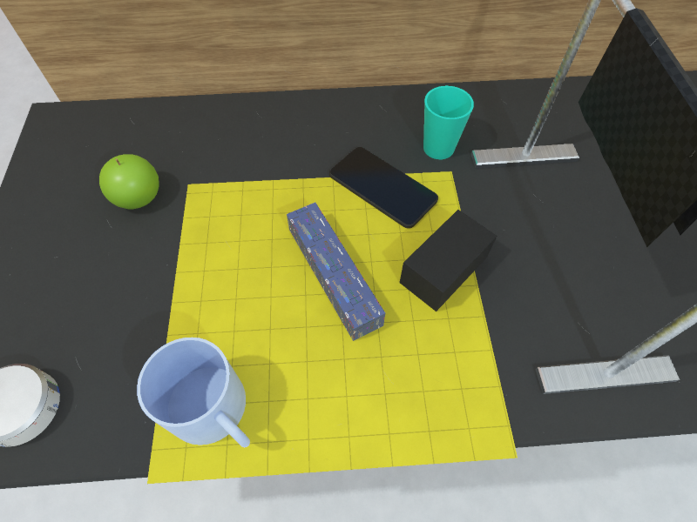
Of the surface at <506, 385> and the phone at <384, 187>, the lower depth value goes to the surface at <506, 385>.
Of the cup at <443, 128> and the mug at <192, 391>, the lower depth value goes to the mug.
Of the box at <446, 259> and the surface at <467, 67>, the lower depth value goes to the box at <446, 259>.
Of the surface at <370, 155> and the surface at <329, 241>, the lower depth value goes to the surface at <329, 241>.
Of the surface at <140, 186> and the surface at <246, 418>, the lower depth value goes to the surface at <246, 418>.
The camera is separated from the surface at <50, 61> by 33.4 in.
